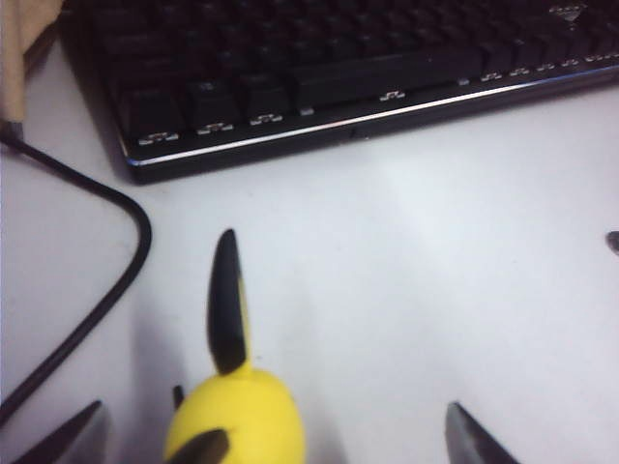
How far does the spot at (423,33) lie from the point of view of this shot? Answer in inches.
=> Close to 9.4 in.
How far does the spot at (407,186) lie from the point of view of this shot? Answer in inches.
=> Close to 8.4 in.
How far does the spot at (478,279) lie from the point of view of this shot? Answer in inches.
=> Close to 7.2 in.
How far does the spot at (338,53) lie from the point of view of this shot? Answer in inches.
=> Close to 8.3 in.
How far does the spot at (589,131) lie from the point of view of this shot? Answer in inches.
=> Close to 11.1 in.
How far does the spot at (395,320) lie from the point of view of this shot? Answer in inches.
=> Close to 6.4 in.
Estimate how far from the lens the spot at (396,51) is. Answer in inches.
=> Depth: 8.9 in.
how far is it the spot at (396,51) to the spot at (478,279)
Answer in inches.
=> Roughly 4.8 in in a straight line.
